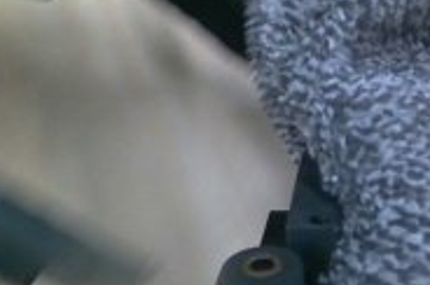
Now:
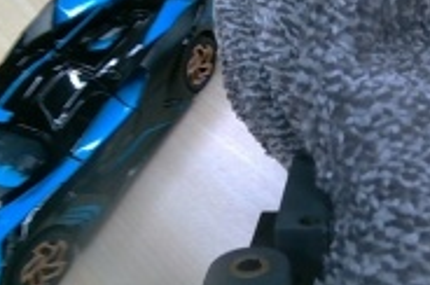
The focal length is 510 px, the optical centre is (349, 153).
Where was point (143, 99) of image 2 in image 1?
out of view
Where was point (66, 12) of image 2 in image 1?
out of view
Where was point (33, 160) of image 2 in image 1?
out of view
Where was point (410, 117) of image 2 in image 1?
moved
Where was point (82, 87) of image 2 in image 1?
out of view
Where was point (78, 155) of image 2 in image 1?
out of view
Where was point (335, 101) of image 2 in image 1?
moved
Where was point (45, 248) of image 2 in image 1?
out of view
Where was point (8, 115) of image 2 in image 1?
out of view
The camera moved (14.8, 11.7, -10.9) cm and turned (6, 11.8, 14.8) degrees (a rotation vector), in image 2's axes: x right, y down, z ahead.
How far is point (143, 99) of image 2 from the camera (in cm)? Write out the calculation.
Match in image 1: out of view, so can't triangulate
Depth ~ 17.6 cm
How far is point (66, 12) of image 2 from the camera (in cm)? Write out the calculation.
Match in image 1: out of view, so can't triangulate
Depth ~ 19.2 cm
